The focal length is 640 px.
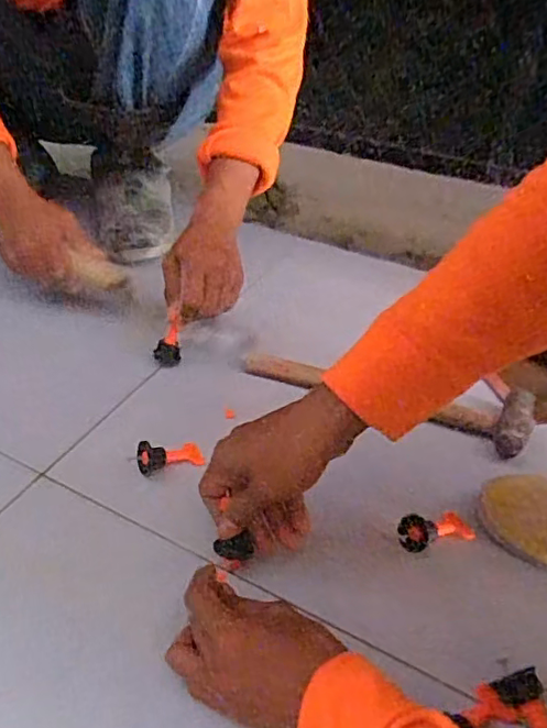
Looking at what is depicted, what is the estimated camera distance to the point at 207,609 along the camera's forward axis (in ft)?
1.437

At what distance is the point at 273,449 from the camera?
1.567 feet

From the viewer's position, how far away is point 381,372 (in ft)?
1.542

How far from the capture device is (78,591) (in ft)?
1.595

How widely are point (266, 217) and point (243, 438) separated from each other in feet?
2.666

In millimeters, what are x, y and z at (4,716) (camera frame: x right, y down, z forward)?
(-188, 251, 397)

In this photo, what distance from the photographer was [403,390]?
0.472m

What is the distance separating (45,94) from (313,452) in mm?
643

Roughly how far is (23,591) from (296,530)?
0.231m

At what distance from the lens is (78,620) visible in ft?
1.534

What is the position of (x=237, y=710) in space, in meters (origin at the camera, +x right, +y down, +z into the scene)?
(-0.024, 0.243, 0.415)

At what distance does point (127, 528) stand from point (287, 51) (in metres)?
0.561

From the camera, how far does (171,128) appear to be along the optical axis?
963mm

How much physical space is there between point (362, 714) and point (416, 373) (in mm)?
227

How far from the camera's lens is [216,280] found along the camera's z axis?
70.8cm

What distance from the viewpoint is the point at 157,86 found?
33.75 inches

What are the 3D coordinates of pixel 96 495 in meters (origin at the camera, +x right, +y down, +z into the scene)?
(-0.165, 0.126, 0.566)

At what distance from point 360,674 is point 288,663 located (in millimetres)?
55
